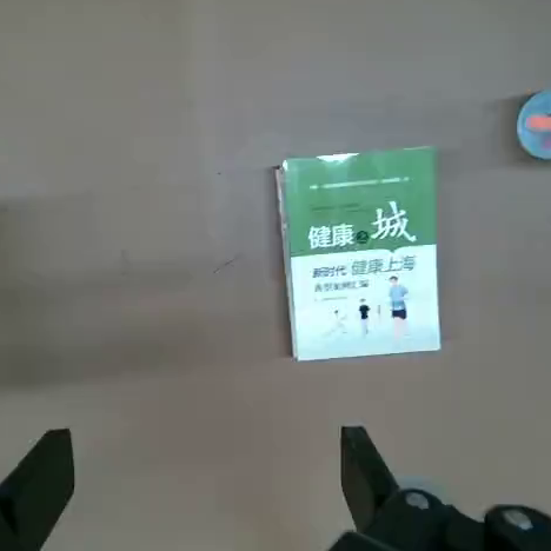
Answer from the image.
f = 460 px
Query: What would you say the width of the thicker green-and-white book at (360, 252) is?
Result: 7.1 inches.
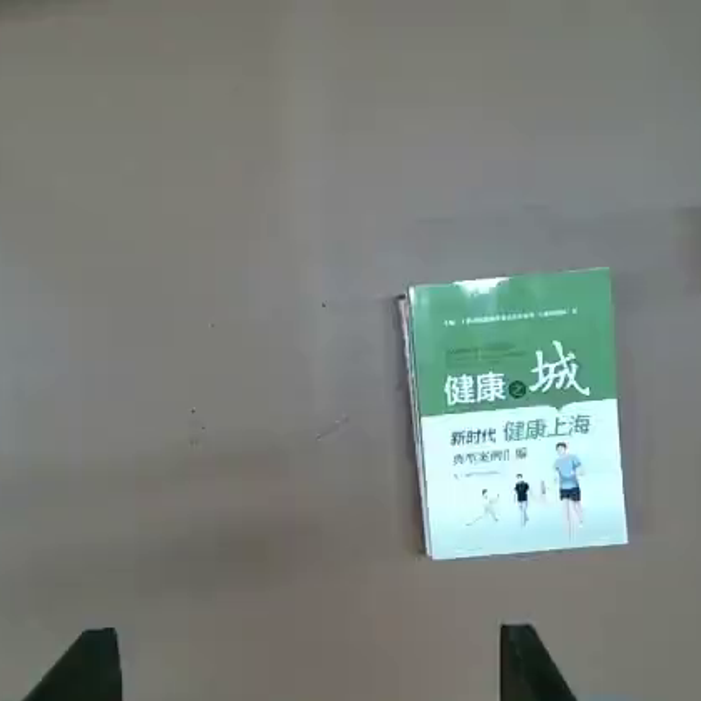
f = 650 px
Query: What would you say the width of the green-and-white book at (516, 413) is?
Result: 7.1 inches.
